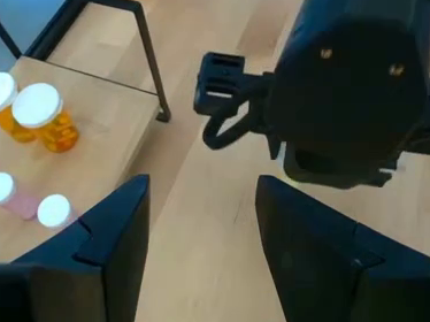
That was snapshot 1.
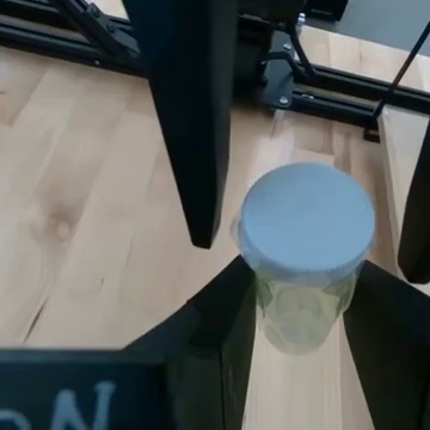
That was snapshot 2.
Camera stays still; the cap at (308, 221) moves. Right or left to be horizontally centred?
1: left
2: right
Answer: 1
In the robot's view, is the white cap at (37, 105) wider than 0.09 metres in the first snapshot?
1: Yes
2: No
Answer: 2
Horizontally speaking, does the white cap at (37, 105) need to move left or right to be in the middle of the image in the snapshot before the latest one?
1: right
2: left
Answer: 1
